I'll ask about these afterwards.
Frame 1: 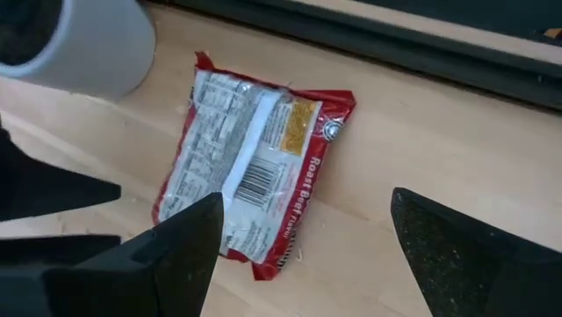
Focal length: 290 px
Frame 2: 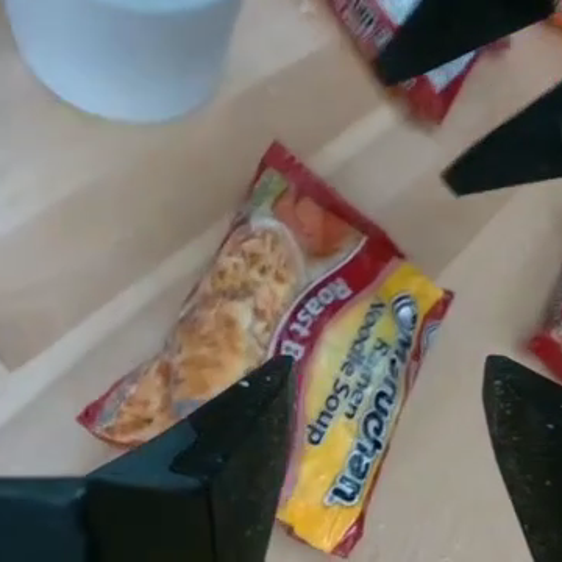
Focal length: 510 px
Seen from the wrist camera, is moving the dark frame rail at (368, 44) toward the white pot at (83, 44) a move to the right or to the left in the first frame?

left

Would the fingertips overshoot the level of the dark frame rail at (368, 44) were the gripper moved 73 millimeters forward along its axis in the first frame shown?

no

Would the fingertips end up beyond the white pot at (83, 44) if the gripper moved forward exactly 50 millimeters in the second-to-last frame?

no

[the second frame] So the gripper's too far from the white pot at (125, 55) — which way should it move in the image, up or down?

up

